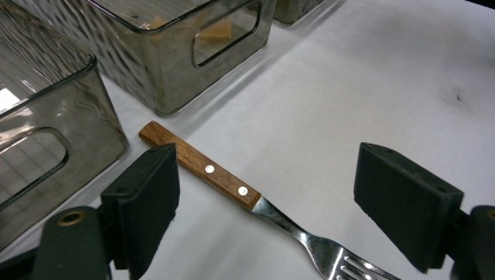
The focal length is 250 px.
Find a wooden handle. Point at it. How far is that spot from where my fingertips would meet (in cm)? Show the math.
Where the fingertips would meet: at (269, 157), depth: about 11.4 cm
Wooden handle: at (155, 135), depth: about 18.0 cm
Forward = object depth - fingertip depth = 18.0 - 11.4 = 6.6 cm
Right of the fingertips: about -7.5 cm
Down from the fingertips: about -1.1 cm
Total distance = sqrt(forward^2 + right^2 + down^2) = sqrt(6.6^2 + (-7.5)^2 + (-1.1)^2) = 10.1 cm
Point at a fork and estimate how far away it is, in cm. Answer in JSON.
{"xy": [339, 265], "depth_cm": 15.1}
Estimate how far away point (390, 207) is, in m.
0.082
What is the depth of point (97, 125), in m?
0.143
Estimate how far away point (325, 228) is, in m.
0.166
